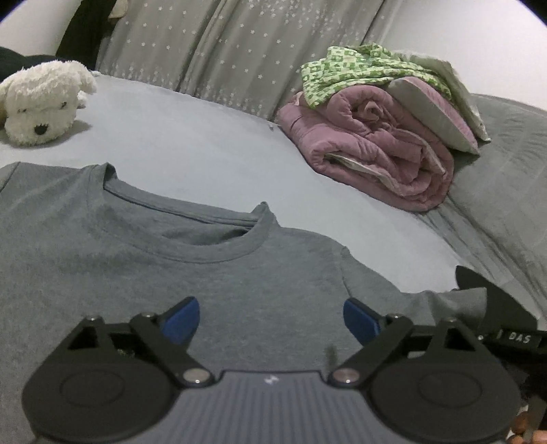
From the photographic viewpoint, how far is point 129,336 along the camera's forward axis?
7.9cm

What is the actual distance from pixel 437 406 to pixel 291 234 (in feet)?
0.747

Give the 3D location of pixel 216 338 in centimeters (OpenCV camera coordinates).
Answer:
(-3.1, 5.6, 13.5)

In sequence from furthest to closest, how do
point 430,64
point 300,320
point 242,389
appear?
1. point 430,64
2. point 300,320
3. point 242,389

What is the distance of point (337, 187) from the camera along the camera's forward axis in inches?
22.44

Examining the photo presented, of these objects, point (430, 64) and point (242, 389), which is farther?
point (430, 64)

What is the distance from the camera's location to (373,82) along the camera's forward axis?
56.8cm

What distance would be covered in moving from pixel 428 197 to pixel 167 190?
776 millimetres

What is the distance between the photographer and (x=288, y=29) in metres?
1.494

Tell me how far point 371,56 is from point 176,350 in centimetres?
97.5

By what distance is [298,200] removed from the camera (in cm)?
37.6

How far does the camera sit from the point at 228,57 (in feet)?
5.167

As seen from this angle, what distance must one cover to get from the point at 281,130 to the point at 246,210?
84.8cm

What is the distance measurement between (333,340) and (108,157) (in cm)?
30.8

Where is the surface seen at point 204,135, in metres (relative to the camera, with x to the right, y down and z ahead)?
(-0.138, -0.214, 0.478)

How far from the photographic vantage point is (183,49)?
147.0cm

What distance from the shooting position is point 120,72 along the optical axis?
4.751ft

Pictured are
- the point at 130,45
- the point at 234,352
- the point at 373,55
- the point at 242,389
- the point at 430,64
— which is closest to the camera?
the point at 242,389

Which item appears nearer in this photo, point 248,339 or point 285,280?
point 248,339

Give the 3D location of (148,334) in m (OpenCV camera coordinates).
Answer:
(-0.043, 0.033, 0.078)

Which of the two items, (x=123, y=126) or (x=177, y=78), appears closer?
(x=123, y=126)

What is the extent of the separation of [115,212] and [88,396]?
0.539 feet

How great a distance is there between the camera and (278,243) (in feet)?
0.792
